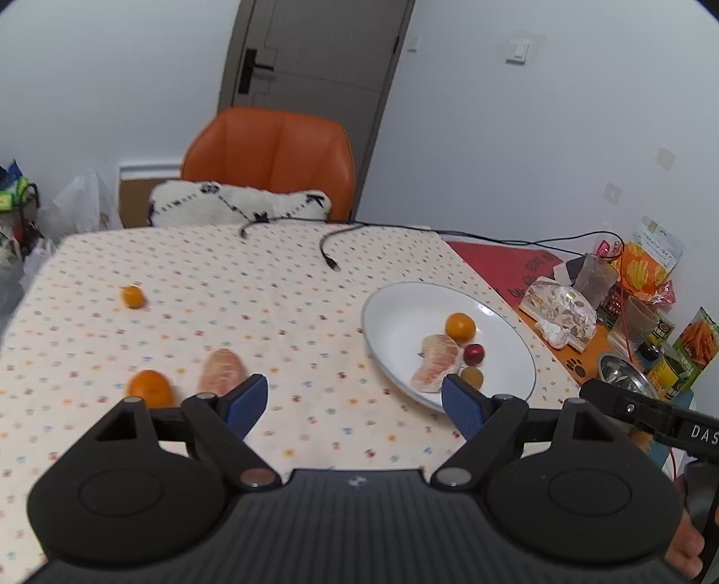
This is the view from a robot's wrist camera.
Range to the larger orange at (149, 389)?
about 0.209 m

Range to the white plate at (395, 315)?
about 0.390 m

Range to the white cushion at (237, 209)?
about 0.769 m

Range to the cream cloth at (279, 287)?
about 0.410 m

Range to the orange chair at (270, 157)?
about 0.853 m

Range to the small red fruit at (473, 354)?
about 0.354 m

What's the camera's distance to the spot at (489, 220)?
about 1.123 m

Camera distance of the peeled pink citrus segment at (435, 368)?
about 0.324 m

